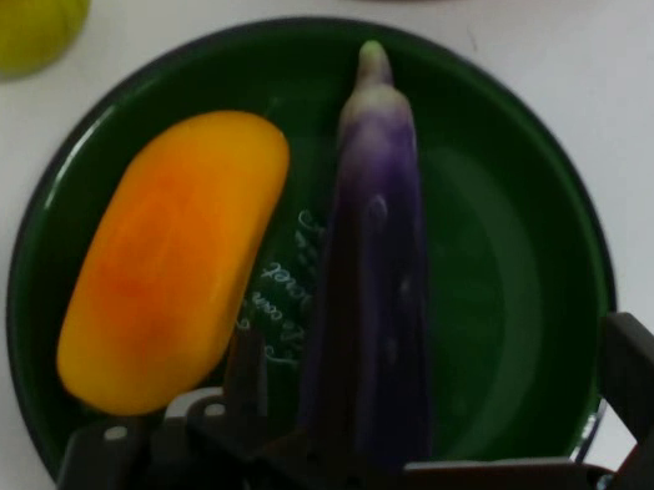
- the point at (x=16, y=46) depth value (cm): 28.9
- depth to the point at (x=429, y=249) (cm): 30.7
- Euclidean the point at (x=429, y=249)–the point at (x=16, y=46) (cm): 17.9
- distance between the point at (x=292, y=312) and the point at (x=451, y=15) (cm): 14.6
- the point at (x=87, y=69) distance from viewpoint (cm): 32.4
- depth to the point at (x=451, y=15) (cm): 33.1
